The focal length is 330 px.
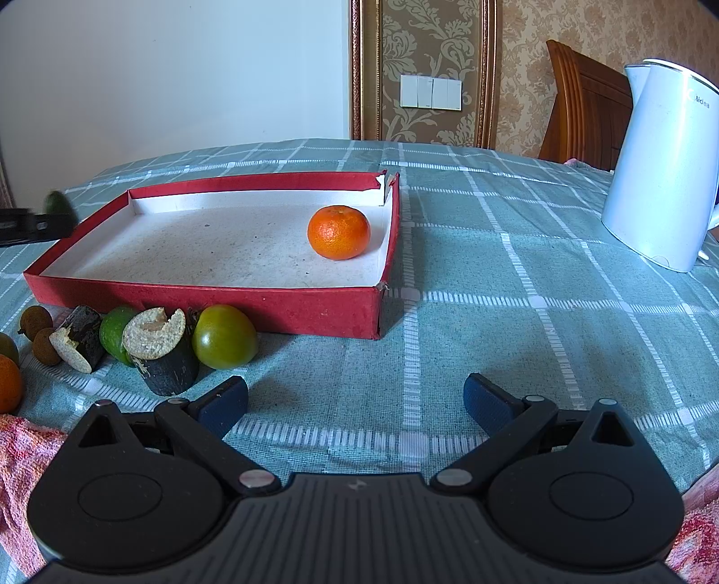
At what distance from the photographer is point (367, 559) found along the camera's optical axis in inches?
1.48

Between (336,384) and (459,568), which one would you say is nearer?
(459,568)

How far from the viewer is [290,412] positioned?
0.480ft

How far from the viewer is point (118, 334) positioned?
0.483ft

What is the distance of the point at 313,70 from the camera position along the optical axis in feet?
2.419

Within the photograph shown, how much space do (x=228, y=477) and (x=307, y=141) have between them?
63.2cm

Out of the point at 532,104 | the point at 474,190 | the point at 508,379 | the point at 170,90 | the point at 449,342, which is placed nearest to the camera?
the point at 508,379

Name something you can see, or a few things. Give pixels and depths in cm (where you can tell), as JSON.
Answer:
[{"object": "green checked cloth", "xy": [517, 314], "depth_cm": 19.9}, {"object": "white kettle", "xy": [661, 166]}, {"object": "green tomato", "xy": [224, 337], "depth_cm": 14.8}, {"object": "red tray", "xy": [270, 310], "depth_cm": 17.0}, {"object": "avocado", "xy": [57, 204]}]

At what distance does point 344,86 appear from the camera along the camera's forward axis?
2.493ft

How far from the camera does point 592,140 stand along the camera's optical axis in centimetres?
79.0

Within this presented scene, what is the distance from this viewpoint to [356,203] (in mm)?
323

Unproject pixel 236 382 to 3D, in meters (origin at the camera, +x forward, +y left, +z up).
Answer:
(0.117, 0.045, -0.031)

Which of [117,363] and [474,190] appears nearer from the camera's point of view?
[117,363]

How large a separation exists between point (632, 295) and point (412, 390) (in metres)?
0.221

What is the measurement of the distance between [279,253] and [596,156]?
43.63 inches

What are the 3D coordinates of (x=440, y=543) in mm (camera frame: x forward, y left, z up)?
(40, -13, -37)

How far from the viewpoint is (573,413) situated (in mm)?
79

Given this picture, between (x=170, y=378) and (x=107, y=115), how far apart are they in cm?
100.1
